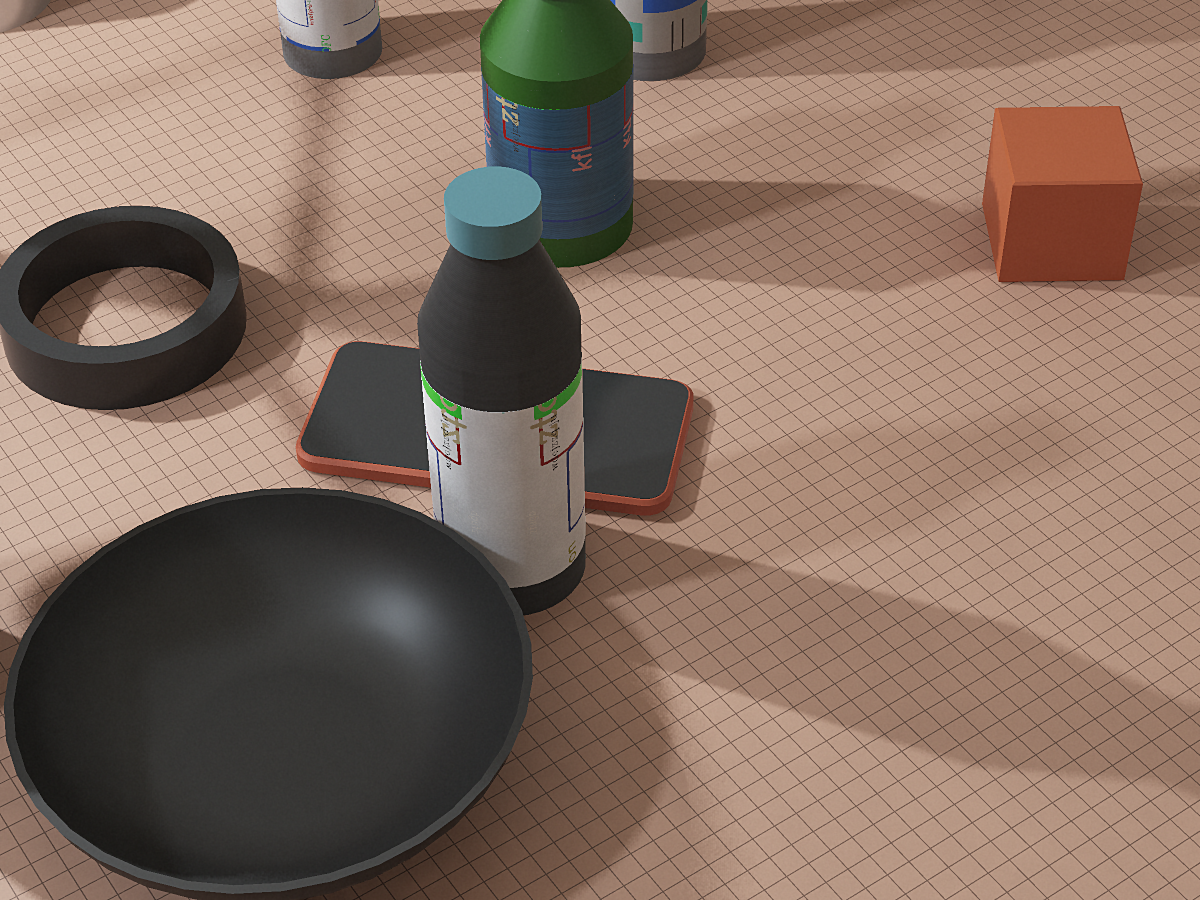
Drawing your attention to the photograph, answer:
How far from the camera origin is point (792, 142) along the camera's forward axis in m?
0.99

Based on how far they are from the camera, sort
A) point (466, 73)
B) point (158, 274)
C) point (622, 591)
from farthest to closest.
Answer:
point (466, 73) > point (158, 274) > point (622, 591)

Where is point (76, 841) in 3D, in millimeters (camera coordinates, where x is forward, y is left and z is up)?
(681, 156, -117)

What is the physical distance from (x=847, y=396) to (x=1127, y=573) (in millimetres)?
131

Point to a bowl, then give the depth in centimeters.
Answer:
[269, 694], 76.9 centimeters

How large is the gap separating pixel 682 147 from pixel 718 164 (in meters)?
0.02

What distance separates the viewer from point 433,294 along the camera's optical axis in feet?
2.38

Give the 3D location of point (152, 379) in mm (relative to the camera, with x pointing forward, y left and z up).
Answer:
(869, 170, 27)

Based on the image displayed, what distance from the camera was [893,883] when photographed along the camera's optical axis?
2.351ft

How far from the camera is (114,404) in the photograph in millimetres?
874

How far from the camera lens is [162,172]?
0.98 m

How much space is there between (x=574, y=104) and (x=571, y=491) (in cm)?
18.1

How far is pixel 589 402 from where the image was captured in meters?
0.86

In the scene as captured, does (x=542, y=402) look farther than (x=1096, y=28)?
No

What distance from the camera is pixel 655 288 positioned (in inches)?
36.37

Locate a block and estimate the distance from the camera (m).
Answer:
(1061, 193), 0.892 m

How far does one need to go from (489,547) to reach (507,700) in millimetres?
62

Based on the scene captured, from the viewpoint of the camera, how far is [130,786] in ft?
2.42

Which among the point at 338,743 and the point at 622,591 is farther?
the point at 622,591
